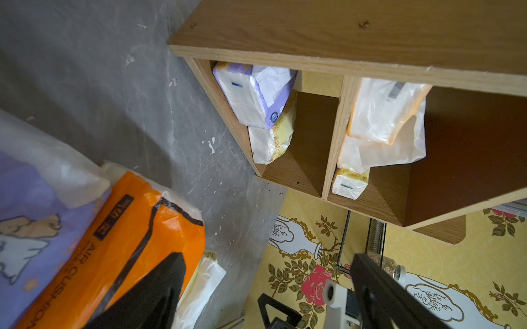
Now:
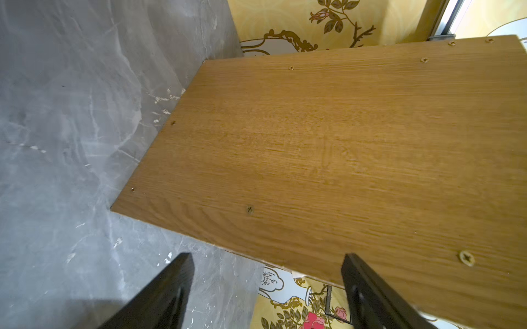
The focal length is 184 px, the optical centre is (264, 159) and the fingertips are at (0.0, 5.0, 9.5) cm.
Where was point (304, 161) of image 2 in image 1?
out of view
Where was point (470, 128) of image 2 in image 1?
out of view
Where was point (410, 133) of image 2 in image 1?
out of view
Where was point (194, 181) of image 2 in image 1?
[277, 11]
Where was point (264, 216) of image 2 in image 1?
[389, 27]
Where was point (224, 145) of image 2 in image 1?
out of view
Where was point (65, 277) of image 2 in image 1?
[123, 82]
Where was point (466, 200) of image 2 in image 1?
out of view
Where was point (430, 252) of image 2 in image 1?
out of view
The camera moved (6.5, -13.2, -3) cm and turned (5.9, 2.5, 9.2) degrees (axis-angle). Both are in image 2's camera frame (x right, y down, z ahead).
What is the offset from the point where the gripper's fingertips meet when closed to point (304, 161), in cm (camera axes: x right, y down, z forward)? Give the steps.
Match in image 1: out of view, so can't triangulate
Estimated depth ≈ 18.3 cm
Right of the camera = (x - centre x) × depth / focal length = (304 - 264) × 18.3 / 184 = 4.0 cm
Down from the camera = (y - centre y) × depth / focal length = (161 - 159) × 18.3 / 184 = 0.2 cm
From the fingertips = (right, down, depth) - fingertips = (4.0, 0.2, 18.3) - (0.0, 5.0, 9.5) = (4.0, -4.8, 8.8) cm
Between the fingers? no
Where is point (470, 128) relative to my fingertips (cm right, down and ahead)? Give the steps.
Match in image 1: out of view, so can't triangulate
Estimated depth ≈ 15.7 cm
Right of the camera = (x - centre x) × depth / focal length = (470 - 264) × 15.7 / 184 = 17.6 cm
Down from the camera = (y - centre y) × depth / focal length = (128 - 159) × 15.7 / 184 = -2.6 cm
From the fingertips = (right, down, depth) - fingertips = (17.6, -2.6, 15.7) - (0.0, 5.0, 9.5) = (17.6, -7.6, 6.2) cm
Between the fingers? no
